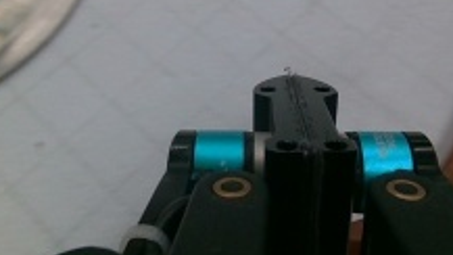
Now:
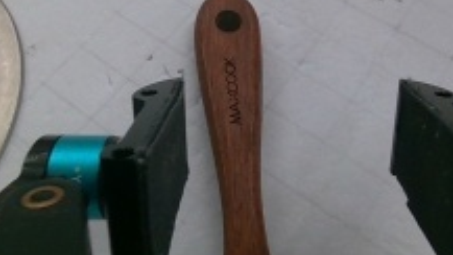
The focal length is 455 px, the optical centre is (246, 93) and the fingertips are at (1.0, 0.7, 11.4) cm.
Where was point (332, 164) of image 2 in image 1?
[374, 55]
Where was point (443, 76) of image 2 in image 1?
out of view
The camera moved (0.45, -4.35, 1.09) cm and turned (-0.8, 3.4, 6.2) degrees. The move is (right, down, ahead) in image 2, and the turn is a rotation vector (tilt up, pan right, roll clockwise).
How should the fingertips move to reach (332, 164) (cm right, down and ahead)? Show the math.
Same point in image 1: (374, 55)
Lens distortion: small
With the camera's turn undone = (374, 55) rotated by (0.8, -3.4, -6.2) degrees = (340, 37)
Parallax in y = 37 − 164 = -127 px
Pixels from centre = 37 − 93 = -56 px
Depth = (focal length × move down − pixels from centre × move ahead) / parallax = (455 × (-4.35) − (-56) × 1.09) / (-127) = (-1979.25 − (-61.04)) / (-127) = -1918.21 / (-127) = 15.1 cm
Right of the camera = (x − centre x) × depth / focal length = (332 − 246) × 15.1 / 455 = 2.9 cm
Down from the camera = (y − centre y) × depth / focal length = (164 − 93) × 15.1 / 455 = 2.4 cm
From the fingertips = (right, down, depth) − fingertips = (2.9, 2.4, 15.1) − (1.0, 0.7, 11.4) = (1.9, 1.7, 3.7) cm
Between the fingers? no
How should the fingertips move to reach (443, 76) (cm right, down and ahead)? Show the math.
Same point in image 1: out of view, so can't triangulate
Depth ≈ 17.0 cm
Right of the camera = (x − centre x) × depth / focal length = (443 − 246) × 17.0 / 455 = 7.4 cm
Down from the camera = (y − centre y) × depth / focal length = (76 − 93) × 17.0 / 455 = -0.6 cm
From the fingertips = (right, down, depth) − fingertips = (7.4, -0.6, 17.0) − (1.0, 0.7, 11.4) = (6.4, -1.3, 5.6) cm
Between the fingers? no
